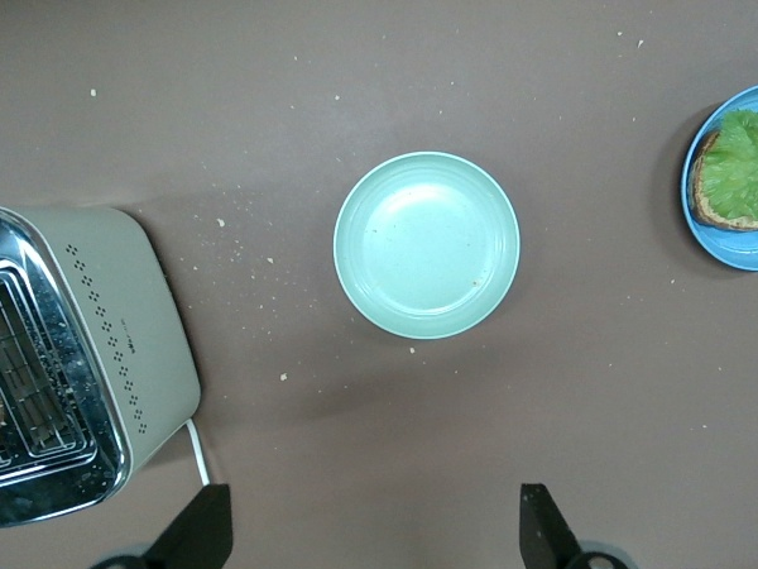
Question: I'm trying to aim at the blue plate @ (427, 230) — tell me the sideways and up/down shift. Spell it out.
Answer: three centimetres to the right, eleven centimetres up

Question: Sideways distance, fingertips to the toaster? Spell it out.
Answer: twenty-three centimetres to the left

Question: I need the approach-axis distance from the fingertips to the toaster. Spell it out.
Answer: twenty-one centimetres

Question: What's the forward offset of the blue plate @ (427, 230) from the fingertips along the tool axis? Spell it out.
Answer: thirty-eight centimetres

